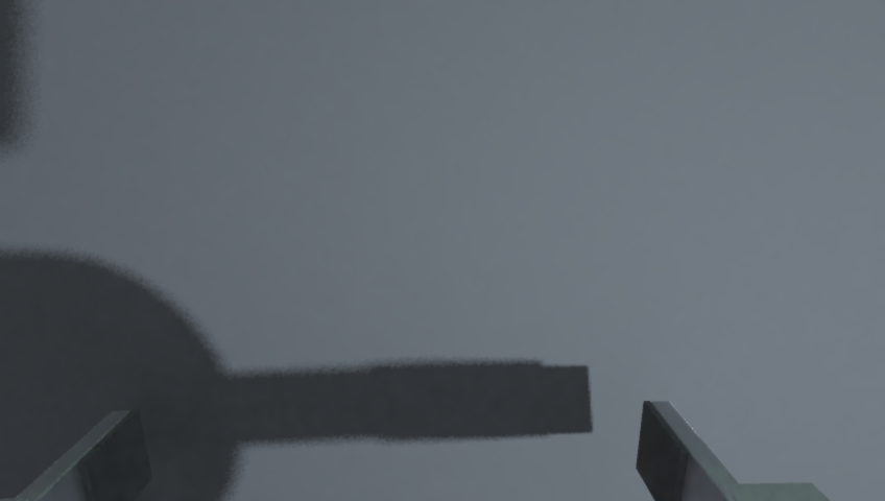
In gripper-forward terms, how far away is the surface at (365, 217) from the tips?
about 1.6 cm

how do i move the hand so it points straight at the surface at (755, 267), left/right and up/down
right: 8.7 cm; up: 3.3 cm

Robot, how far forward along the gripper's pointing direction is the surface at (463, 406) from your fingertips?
about 1.2 cm

